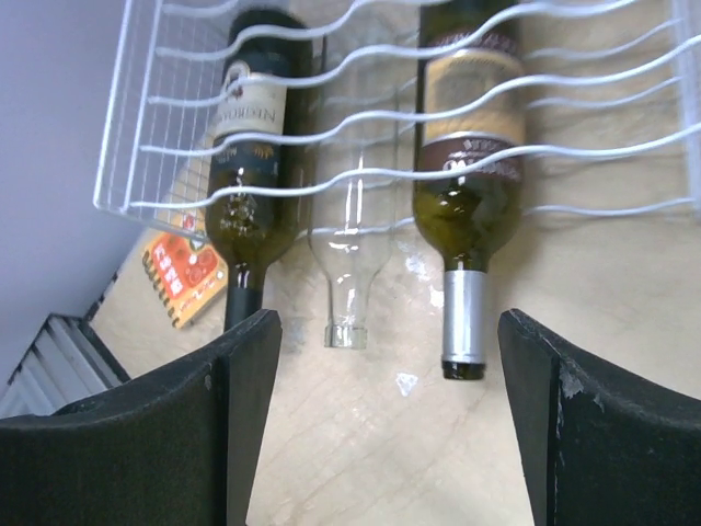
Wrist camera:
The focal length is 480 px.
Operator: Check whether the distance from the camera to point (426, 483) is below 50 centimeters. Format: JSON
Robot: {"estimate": true}
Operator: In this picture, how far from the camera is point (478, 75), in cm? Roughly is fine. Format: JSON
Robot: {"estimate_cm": 29}
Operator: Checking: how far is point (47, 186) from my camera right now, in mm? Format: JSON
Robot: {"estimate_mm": 489}
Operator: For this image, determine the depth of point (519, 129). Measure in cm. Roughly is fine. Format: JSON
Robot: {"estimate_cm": 29}
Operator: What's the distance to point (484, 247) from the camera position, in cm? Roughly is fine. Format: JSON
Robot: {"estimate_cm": 30}
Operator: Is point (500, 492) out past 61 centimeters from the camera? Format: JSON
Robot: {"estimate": false}
